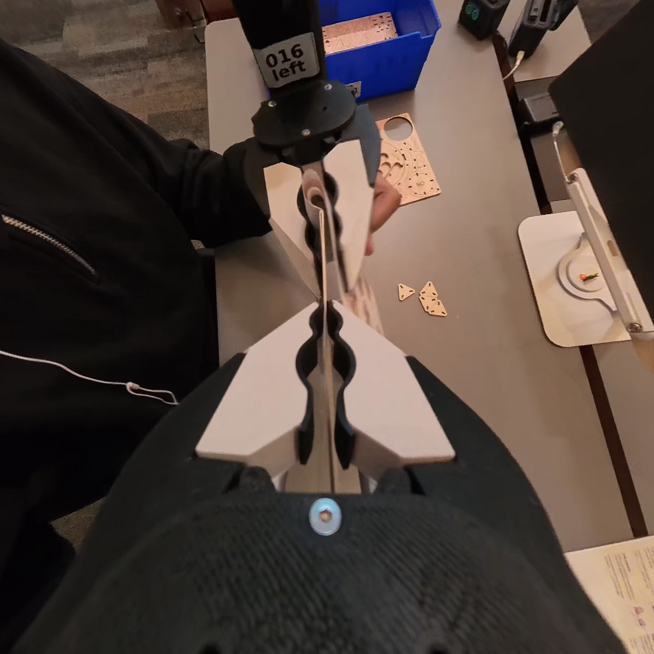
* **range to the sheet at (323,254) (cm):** 15.0
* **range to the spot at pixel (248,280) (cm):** 48.4
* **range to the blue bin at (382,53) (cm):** 44.9
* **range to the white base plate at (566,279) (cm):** 44.4
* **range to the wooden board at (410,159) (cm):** 50.6
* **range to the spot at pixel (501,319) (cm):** 44.8
